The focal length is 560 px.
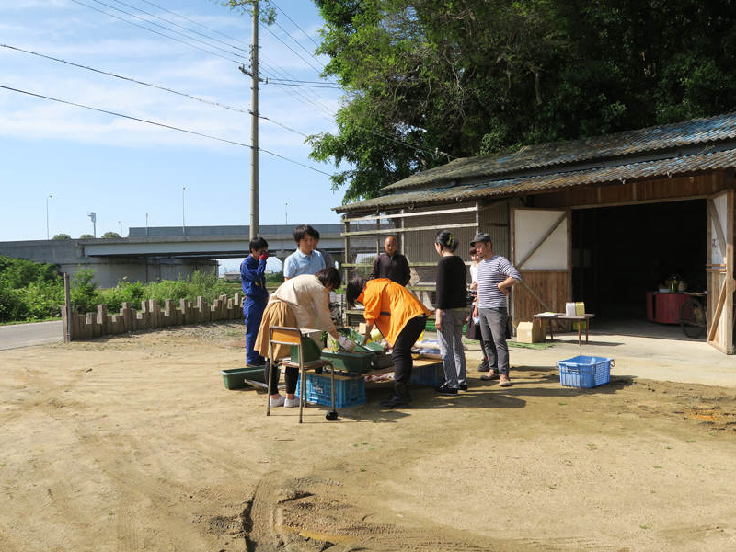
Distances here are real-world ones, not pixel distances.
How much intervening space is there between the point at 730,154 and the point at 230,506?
10487 millimetres

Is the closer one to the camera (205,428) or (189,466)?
(189,466)

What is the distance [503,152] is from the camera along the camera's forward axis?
19018 millimetres

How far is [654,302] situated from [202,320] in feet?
37.2

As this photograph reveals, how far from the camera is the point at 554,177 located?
13.0m

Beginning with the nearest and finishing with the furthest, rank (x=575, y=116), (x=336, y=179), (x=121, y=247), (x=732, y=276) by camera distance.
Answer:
(x=732, y=276)
(x=575, y=116)
(x=336, y=179)
(x=121, y=247)

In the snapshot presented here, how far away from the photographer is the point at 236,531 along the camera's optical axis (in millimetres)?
3135

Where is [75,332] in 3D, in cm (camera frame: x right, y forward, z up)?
(-588, 1140, -114)

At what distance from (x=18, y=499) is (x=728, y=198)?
33.1 feet

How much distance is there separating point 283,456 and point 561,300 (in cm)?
935

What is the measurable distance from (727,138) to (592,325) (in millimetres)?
5076

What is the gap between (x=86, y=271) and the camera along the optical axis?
14488mm

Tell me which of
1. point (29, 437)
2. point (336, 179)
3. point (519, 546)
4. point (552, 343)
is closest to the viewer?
point (519, 546)

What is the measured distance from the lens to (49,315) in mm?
18547

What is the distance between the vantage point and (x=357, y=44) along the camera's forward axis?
22.8 meters

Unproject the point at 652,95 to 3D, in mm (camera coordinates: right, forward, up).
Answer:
(10098, 19789, 6410)

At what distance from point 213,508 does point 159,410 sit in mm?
2755

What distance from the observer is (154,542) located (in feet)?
9.80

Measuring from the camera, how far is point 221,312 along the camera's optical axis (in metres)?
14.2

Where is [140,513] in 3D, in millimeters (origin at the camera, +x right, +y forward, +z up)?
(-1343, 3335, -1403)

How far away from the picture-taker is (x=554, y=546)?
2905 millimetres

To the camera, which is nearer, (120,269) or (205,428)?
(205,428)

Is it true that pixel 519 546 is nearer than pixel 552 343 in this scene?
Yes
